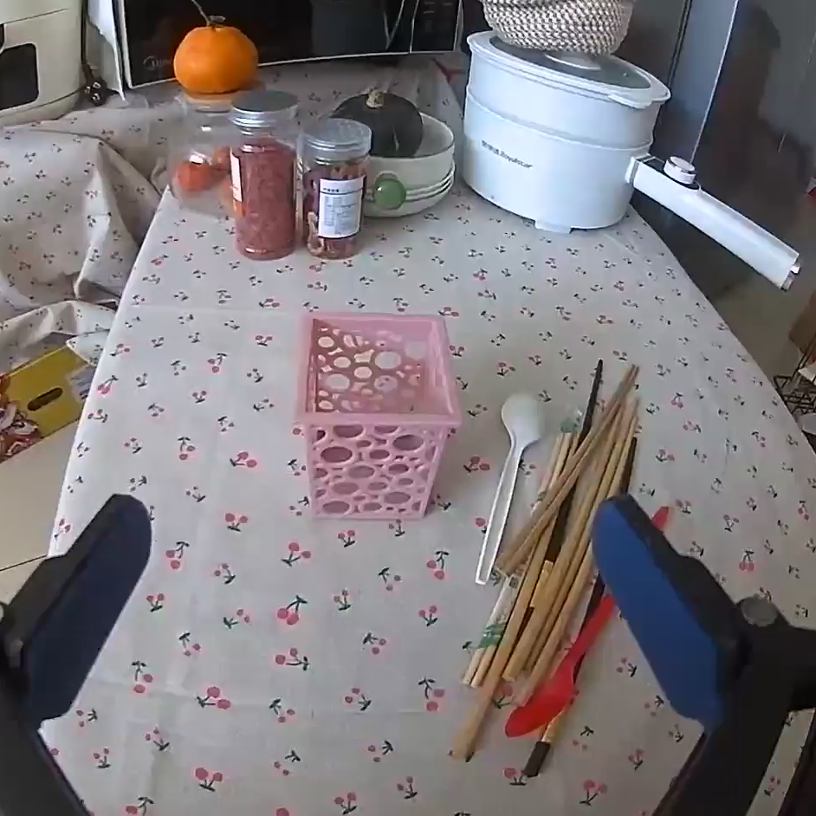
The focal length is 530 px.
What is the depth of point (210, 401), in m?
0.358
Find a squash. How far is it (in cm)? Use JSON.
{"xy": [216, 61], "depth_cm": 42.9}
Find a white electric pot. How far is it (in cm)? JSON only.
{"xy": [558, 128], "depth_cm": 46.3}
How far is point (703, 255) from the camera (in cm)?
82.1
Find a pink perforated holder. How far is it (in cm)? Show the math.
Position in the image: (380, 394)
Endpoints: (378, 518), (380, 315)
Size in pixels = √((380 − 378)² + (518 − 315)²) = 203 px
Real size ≈ 11.7 cm
Depth = focal length × real size ÷ size in pixels = 530 × 11.7 ÷ 203 = 30.5 cm
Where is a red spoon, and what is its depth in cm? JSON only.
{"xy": [553, 695], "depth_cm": 21.9}
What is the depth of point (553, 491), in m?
0.312
